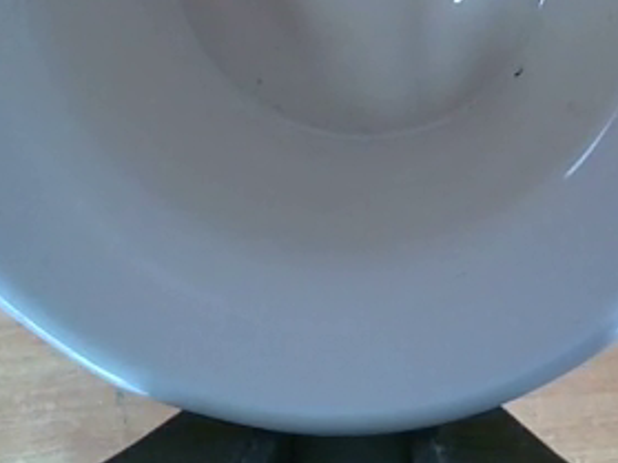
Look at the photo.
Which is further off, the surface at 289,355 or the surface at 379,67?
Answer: The surface at 379,67.
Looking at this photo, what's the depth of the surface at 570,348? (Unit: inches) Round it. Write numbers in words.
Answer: Three inches.
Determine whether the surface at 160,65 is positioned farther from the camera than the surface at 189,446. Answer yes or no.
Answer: Yes.
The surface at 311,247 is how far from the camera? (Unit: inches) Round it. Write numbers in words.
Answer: Four inches.
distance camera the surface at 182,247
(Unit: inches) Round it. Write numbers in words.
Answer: Four inches.
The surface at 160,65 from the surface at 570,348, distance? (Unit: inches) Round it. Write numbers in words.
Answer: Three inches.
